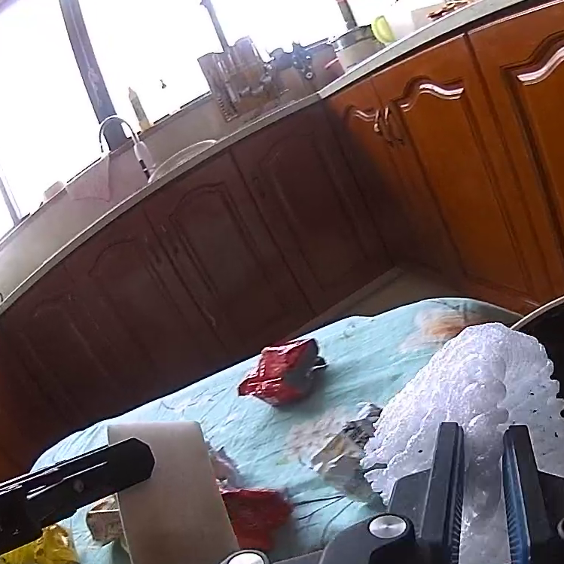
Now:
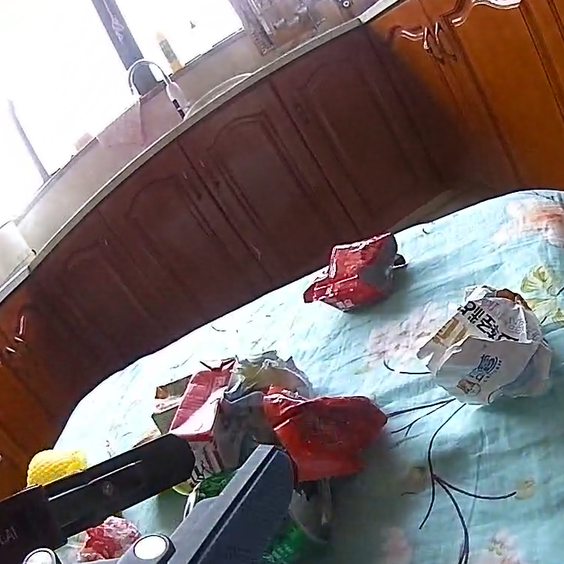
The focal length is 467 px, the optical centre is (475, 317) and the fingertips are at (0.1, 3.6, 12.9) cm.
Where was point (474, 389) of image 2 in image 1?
[356, 491]
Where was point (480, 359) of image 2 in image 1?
[354, 471]
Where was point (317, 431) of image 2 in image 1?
[237, 515]
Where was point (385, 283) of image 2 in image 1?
[305, 385]
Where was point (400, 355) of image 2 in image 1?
[312, 451]
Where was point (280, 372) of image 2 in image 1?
[213, 461]
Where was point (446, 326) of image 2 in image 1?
[335, 439]
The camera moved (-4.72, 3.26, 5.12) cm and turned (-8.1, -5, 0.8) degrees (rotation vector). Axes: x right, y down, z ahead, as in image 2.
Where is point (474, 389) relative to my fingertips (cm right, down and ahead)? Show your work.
In image 1: (356, 491)
Lens distortion: too large to triangulate
Depth by eye ≈ 22.6 cm
Right of the camera = (x - centre x) · depth / focal length = (474 - 475) · 22.6 / 467 = 0.0 cm
Down from the camera = (y - centre y) · depth / focal length = (389 - 317) · 22.6 / 467 = 3.5 cm
From the fingertips = (right, down, depth) - fingertips = (0.0, 3.5, 22.6) - (0.1, 3.6, 12.9) = (-0.1, -0.1, 9.7) cm
Is that point where the fingertips would close? no
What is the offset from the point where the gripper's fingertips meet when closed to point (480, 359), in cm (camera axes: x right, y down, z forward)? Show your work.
In image 1: (354, 471)
Lens distortion: too large to triangulate
Depth by eye ≈ 21.3 cm
Right of the camera = (x - centre x) · depth / focal length = (480 - 475) · 21.3 / 467 = 0.2 cm
Down from the camera = (y - centre y) · depth / focal length = (359 - 317) · 21.3 / 467 = 1.9 cm
From the fingertips = (right, down, depth) - fingertips = (0.2, 1.9, 21.3) - (0.1, 3.6, 12.9) = (0.1, -1.7, 8.4) cm
Is that point where the fingertips would close? no
